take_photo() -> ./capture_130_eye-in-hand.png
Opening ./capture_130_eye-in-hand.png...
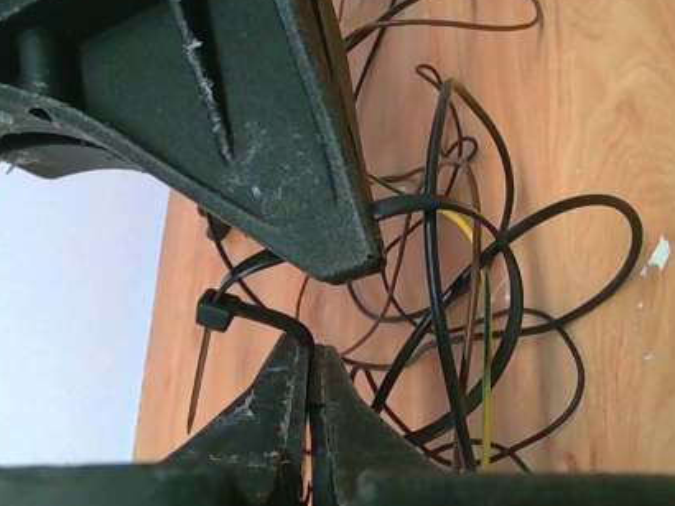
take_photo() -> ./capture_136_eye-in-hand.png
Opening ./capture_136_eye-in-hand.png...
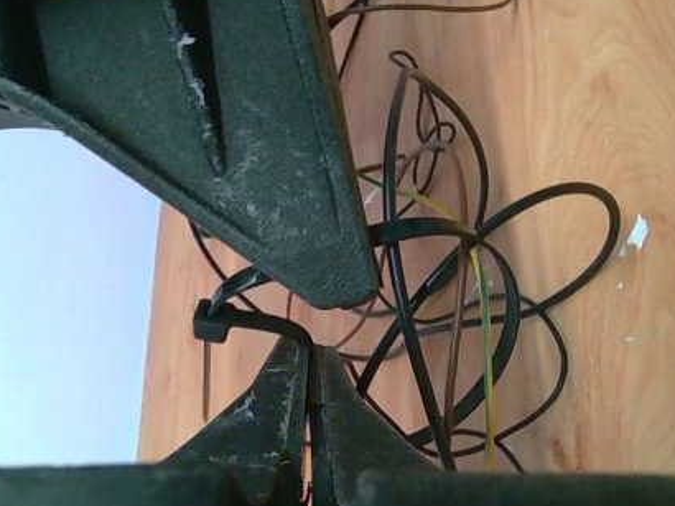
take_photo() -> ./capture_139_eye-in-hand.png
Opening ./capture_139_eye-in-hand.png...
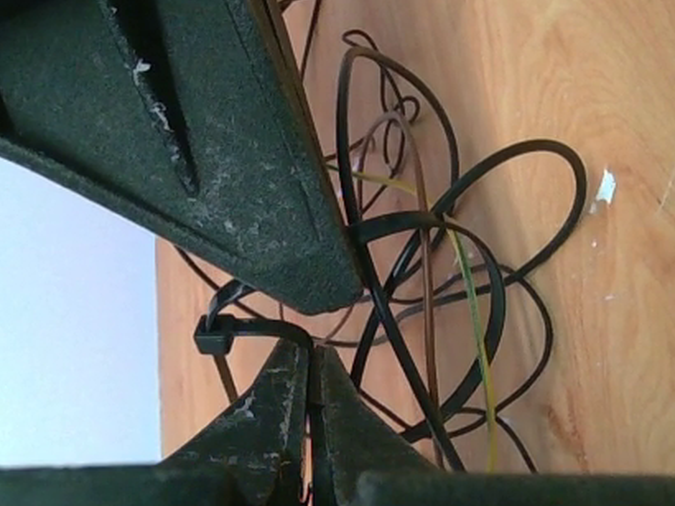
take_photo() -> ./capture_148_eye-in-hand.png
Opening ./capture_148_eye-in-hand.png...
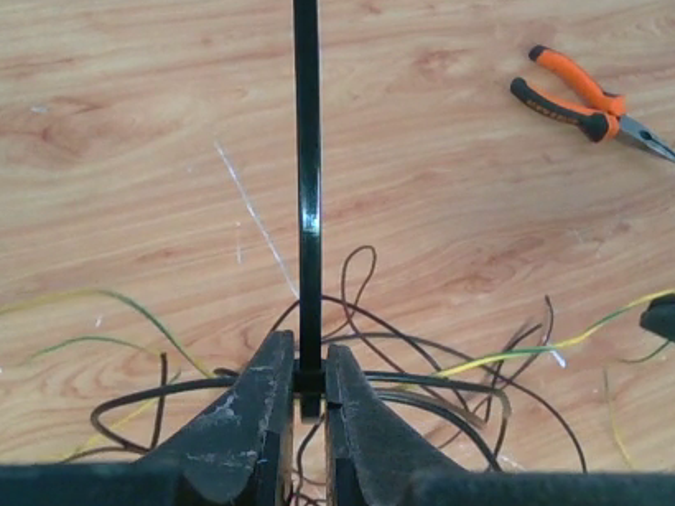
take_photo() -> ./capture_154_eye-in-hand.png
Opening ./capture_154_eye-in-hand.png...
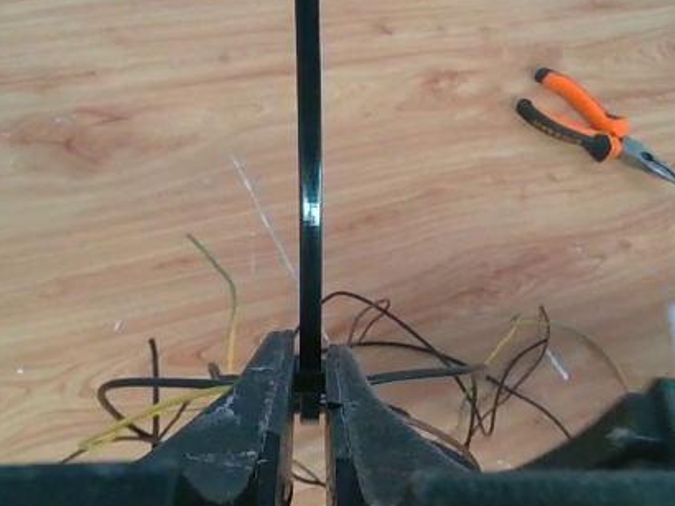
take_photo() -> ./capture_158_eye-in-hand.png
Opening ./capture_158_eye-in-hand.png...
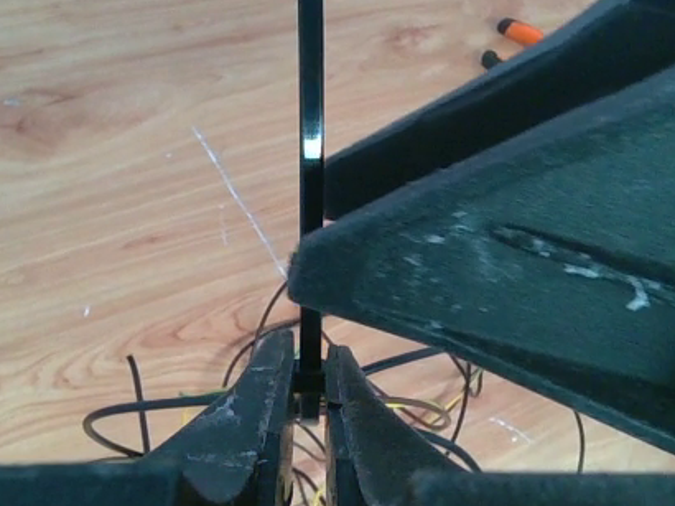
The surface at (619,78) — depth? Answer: About 12.8 cm.
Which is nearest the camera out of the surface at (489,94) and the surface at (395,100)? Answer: The surface at (489,94).
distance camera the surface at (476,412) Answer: About 44.1 cm.
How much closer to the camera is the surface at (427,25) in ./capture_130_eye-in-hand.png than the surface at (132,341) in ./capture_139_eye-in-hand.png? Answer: 34.5 cm.
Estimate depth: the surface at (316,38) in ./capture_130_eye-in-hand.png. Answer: About 13.2 cm.
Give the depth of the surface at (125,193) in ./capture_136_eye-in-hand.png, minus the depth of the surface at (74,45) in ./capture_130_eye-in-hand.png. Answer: 56.7 cm.
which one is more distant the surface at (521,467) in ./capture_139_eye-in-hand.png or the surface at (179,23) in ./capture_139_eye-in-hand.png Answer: The surface at (521,467) in ./capture_139_eye-in-hand.png.
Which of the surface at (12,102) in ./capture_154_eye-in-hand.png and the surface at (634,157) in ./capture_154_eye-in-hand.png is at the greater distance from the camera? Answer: The surface at (634,157) in ./capture_154_eye-in-hand.png.
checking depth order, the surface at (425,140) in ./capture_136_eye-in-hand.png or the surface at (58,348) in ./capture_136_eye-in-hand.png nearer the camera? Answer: The surface at (425,140) in ./capture_136_eye-in-hand.png.
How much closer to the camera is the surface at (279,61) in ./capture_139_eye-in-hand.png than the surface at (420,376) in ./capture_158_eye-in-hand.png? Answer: 32.2 cm.
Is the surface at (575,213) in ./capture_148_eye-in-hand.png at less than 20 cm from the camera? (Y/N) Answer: N.
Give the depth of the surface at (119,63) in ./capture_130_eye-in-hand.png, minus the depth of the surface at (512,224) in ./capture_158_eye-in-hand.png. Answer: 4.3 cm.
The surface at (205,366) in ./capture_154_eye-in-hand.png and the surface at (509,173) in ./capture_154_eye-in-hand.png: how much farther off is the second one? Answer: About 13.1 cm.
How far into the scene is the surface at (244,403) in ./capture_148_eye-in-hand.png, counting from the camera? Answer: About 10.3 cm.
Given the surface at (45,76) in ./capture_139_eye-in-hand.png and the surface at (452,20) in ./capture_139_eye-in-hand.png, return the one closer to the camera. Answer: The surface at (45,76) in ./capture_139_eye-in-hand.png.
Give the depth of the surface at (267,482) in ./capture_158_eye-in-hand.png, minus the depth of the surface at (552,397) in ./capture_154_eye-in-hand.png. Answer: -38.9 cm.
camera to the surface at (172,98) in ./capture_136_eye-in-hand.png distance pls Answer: About 12.4 cm.
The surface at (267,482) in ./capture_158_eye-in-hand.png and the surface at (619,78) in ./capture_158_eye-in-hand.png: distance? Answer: About 10.1 cm.
